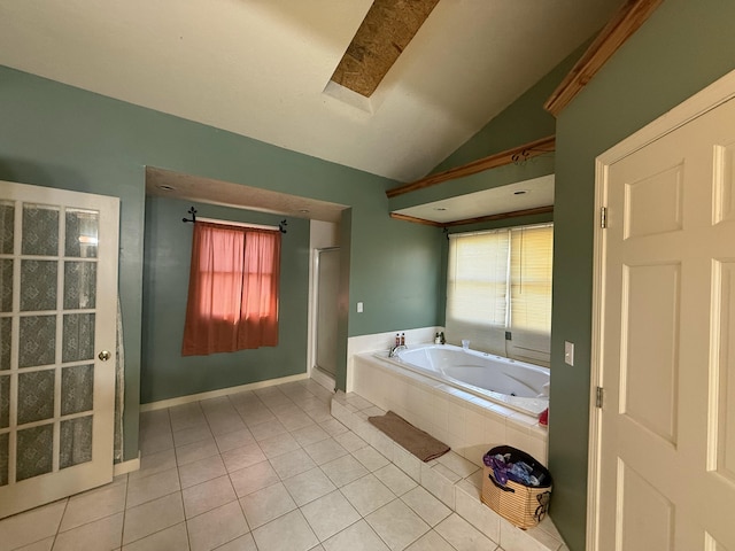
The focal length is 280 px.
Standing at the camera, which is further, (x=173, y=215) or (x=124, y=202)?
(x=173, y=215)

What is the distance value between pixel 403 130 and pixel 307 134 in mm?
943

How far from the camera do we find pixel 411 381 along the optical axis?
8.50 feet

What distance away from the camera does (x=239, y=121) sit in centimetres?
235

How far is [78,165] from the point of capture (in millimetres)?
1921

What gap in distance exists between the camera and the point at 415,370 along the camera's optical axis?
279 cm

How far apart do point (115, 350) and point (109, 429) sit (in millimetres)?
544

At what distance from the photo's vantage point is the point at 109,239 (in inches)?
76.9

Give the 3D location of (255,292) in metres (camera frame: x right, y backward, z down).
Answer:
(-1.42, -3.60, 0.21)

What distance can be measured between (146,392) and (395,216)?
134 inches

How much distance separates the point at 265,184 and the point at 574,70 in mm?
2312

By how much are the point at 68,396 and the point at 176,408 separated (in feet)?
4.66

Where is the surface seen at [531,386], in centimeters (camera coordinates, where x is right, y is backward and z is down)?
(166, -289, 113)

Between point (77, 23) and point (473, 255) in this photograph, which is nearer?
point (77, 23)

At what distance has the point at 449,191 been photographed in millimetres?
2746

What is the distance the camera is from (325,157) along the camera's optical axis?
9.62ft

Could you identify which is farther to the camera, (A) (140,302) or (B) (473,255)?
(B) (473,255)

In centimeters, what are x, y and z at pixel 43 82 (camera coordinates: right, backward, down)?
(-208, -182, -124)

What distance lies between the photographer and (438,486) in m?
1.93

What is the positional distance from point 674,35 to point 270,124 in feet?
7.94

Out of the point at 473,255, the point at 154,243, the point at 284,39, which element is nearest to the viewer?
the point at 284,39

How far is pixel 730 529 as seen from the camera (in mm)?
747

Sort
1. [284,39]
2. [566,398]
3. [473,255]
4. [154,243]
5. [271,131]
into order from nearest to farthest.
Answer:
[566,398]
[284,39]
[271,131]
[154,243]
[473,255]
